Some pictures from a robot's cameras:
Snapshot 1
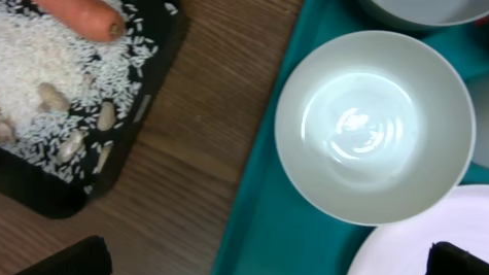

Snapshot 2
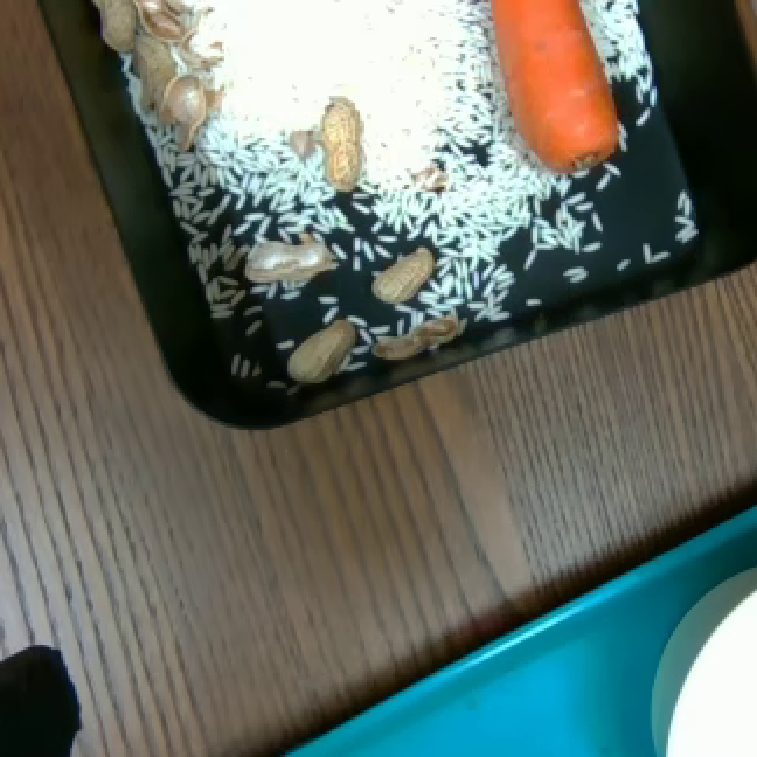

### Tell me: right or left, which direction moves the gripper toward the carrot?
right

